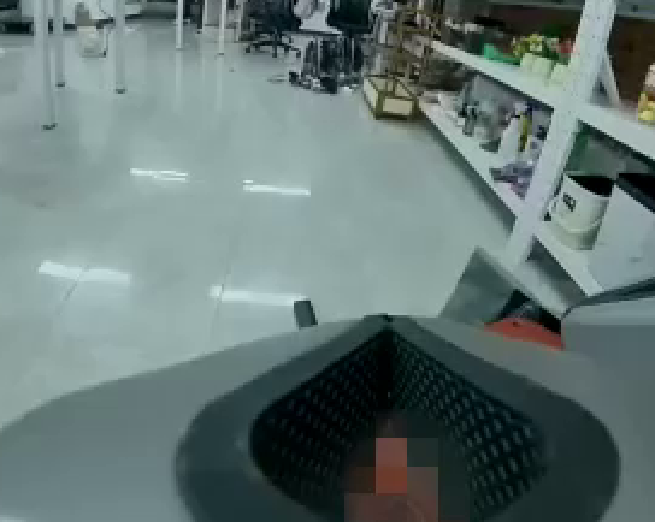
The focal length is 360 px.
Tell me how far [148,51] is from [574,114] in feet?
12.689

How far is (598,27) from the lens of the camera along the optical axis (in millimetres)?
686

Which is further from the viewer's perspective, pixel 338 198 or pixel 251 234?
pixel 338 198

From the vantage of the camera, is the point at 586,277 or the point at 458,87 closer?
the point at 586,277

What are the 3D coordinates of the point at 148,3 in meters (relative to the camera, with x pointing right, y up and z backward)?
(-3.395, 4.233, -5.129)

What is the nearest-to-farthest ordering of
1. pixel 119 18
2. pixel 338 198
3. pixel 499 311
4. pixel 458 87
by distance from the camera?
1. pixel 499 311
2. pixel 338 198
3. pixel 119 18
4. pixel 458 87

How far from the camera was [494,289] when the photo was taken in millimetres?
527

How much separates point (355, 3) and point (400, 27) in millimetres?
2607

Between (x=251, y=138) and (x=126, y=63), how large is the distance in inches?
78.18

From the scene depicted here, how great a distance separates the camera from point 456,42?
1723 millimetres

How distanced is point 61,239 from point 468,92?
232.7 centimetres

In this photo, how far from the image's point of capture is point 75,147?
58.81 inches

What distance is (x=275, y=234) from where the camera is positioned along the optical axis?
122.4 cm

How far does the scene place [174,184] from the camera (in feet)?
4.543

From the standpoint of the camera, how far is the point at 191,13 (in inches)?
184.67

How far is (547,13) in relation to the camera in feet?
4.993

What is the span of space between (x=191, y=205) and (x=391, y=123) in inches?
59.62

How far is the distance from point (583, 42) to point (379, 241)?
924 mm

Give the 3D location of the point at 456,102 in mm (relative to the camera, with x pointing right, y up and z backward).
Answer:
(803, 971, -2021)

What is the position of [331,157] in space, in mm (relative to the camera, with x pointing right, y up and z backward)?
(10, 501, -1744)

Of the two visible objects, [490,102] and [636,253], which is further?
[490,102]

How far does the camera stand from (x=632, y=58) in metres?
1.084

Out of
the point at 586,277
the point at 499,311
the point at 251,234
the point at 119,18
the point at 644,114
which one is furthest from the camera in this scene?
the point at 119,18
